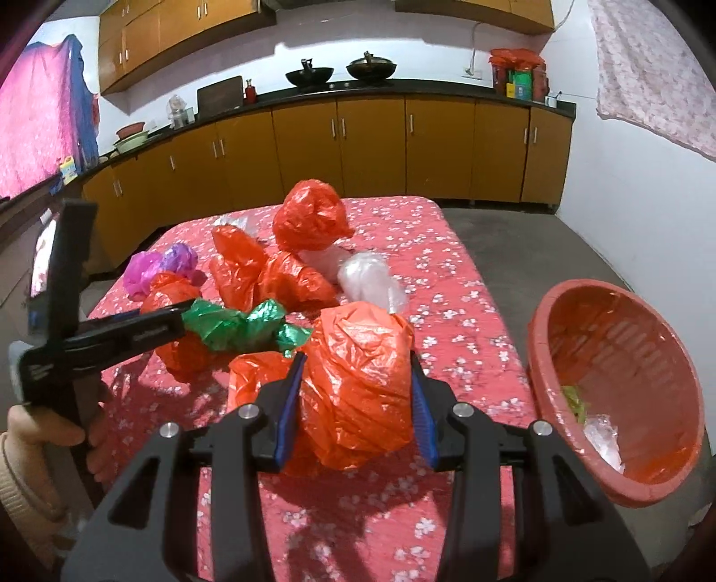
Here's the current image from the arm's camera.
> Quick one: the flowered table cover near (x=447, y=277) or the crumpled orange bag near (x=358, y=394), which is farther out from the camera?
the flowered table cover
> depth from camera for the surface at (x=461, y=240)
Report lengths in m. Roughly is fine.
1.32 m
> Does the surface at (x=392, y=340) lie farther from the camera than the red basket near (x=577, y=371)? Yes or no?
no
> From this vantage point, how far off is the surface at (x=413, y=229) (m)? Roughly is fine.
0.37 m
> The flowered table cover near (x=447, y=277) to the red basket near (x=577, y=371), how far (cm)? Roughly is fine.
27 cm
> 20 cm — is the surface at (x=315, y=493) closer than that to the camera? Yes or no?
yes
